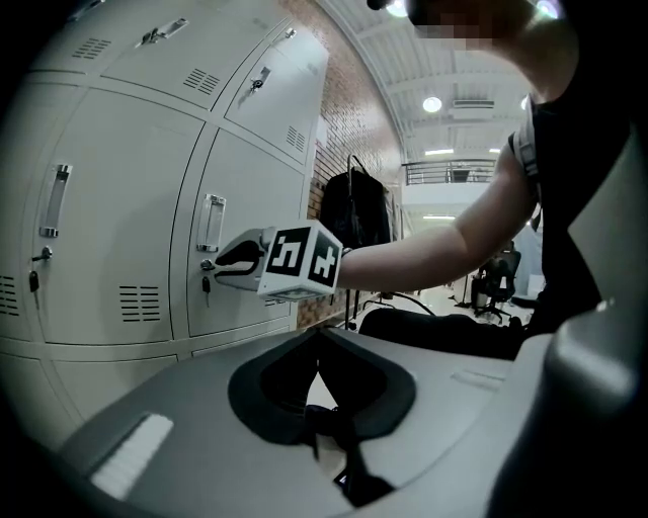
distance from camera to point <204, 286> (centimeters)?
24.0 cm.
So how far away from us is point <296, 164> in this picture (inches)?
16.0 in.
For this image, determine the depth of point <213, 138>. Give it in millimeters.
218 mm.
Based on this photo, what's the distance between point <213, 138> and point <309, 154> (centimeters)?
30.5 cm.
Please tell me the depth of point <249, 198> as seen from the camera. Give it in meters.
0.307 m.
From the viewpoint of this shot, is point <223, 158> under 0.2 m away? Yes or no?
No.
